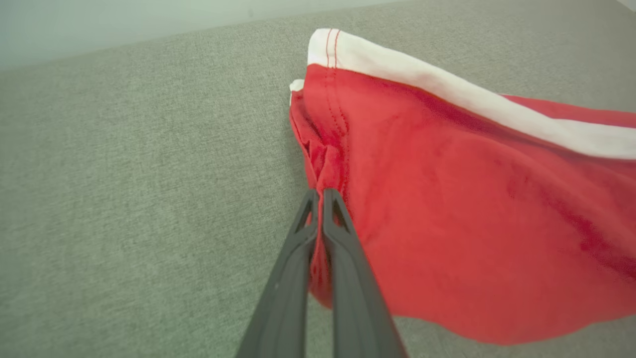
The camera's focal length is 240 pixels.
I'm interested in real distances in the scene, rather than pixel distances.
pixel 53,296–pixel 187,269 distance: 6.5 cm
depth to pixel 60,324: 10.6 cm
pixel 187,269 depth estimate: 12.3 cm
farther from camera (pixel 220,176 vs pixel 172,270): pixel 220,176
pixel 53,296 camera depth: 11.1 cm
depth at pixel 99,269: 11.8 cm
